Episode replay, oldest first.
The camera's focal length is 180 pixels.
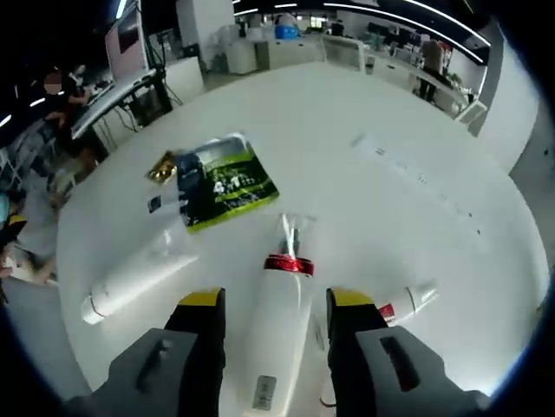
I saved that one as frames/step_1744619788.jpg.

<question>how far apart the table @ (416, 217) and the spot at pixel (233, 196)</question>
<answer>23 centimetres</answer>
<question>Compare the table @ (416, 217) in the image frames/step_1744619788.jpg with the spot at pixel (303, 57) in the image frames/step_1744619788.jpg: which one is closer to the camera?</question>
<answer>the table @ (416, 217) in the image frames/step_1744619788.jpg</answer>
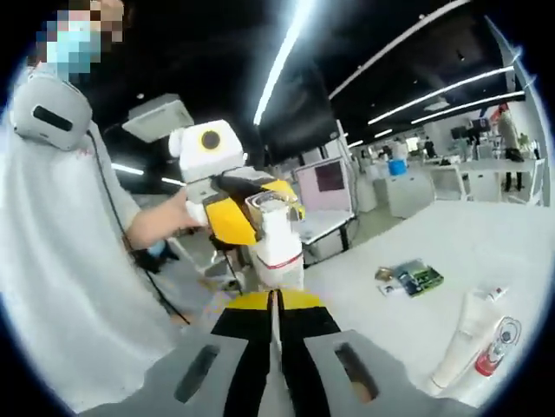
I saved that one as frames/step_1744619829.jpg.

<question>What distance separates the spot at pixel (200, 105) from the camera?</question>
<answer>257 centimetres</answer>
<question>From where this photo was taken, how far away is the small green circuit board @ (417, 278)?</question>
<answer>36 centimetres</answer>
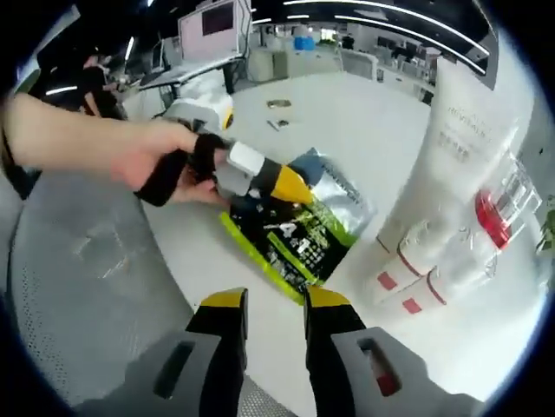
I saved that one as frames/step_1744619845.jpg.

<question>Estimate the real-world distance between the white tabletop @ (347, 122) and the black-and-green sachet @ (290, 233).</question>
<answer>32 centimetres</answer>
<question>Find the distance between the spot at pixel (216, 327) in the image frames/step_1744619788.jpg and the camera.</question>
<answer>7 centimetres</answer>
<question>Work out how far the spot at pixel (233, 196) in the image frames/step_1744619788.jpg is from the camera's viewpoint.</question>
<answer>21 centimetres</answer>
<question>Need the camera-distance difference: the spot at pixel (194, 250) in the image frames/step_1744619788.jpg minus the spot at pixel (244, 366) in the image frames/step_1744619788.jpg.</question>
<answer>6 centimetres</answer>
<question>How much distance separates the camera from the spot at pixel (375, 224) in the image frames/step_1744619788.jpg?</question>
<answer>18 centimetres</answer>
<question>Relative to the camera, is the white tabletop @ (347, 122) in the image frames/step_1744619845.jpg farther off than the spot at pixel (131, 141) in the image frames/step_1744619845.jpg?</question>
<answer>yes</answer>
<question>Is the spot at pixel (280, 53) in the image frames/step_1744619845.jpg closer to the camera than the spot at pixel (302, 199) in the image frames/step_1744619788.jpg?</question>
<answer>no</answer>
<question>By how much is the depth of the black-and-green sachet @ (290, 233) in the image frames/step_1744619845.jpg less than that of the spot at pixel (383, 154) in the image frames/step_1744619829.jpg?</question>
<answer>467 centimetres</answer>
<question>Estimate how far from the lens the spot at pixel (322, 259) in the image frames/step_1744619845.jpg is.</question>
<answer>18 centimetres</answer>
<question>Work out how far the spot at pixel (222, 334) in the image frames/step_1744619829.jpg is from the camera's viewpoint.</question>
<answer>6 centimetres</answer>
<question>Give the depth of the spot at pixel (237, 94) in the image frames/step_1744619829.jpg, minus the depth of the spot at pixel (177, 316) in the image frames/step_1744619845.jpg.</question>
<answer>239 centimetres</answer>
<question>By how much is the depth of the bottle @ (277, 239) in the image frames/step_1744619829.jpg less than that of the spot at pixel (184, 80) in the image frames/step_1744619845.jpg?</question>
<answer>24 centimetres</answer>
